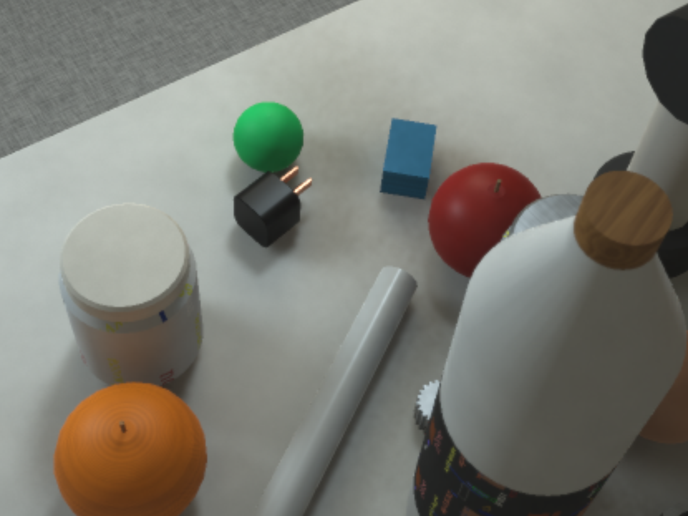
- Which of the jar near (131, 294) or pixel (219, 5) is the shorter distance from the camera?
- the jar near (131, 294)
- Looking at this photo, is the plug near (269, 206) farther from the camera than pixel (509, 261)?
- yep
- Let me know the depth of pixel (652, 478).
- about 654 millimeters
- How far off is the plug near (269, 206) from the jar near (131, 294)?
- about 135 millimeters
- How far away does the block near (408, 158) sit from the point where this was shot?
- about 734 millimeters
- How far away does pixel (448, 253) sit from the point where this was shot?
- about 684 millimeters
- Now find how far pixel (43, 412) is from pixel (448, 253).
- about 253 millimeters
- How far into the scene is pixel (393, 221), counting from the camera?
- about 738 millimeters
